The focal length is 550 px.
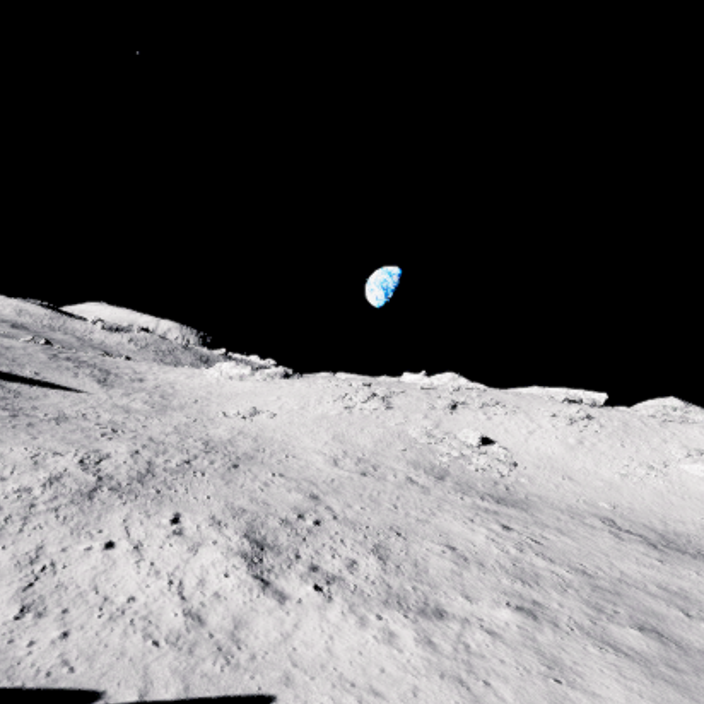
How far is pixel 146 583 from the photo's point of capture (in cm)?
1748

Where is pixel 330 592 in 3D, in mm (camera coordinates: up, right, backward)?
(-8144, -661, -18209)

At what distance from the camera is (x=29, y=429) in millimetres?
33662

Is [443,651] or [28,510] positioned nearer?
[443,651]

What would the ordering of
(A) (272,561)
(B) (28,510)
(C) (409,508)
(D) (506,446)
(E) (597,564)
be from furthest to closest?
(D) (506,446), (C) (409,508), (E) (597,564), (B) (28,510), (A) (272,561)

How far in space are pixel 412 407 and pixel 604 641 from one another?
4050cm

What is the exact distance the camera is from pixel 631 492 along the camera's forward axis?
132 feet

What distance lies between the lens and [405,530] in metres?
25.2

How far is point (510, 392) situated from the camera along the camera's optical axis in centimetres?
6653

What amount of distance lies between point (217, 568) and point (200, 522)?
4475 mm

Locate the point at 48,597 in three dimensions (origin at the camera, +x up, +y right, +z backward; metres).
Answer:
(-7.02, -8.52, -15.87)

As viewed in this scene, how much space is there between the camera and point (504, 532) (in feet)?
87.7

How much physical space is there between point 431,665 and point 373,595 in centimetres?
439

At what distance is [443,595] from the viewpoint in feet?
60.8

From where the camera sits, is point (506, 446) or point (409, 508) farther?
point (506, 446)

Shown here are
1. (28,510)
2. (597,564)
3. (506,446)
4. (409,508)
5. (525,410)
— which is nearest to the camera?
(28,510)

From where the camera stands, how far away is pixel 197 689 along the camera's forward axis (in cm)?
1239

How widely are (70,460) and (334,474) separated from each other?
14.9 m

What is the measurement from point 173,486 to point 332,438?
842 inches

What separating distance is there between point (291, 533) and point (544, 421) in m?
38.4

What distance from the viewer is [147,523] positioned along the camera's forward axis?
22353mm

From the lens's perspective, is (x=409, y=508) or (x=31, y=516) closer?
(x=31, y=516)

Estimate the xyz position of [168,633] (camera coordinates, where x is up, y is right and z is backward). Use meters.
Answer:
(-7.62, -4.88, -14.82)
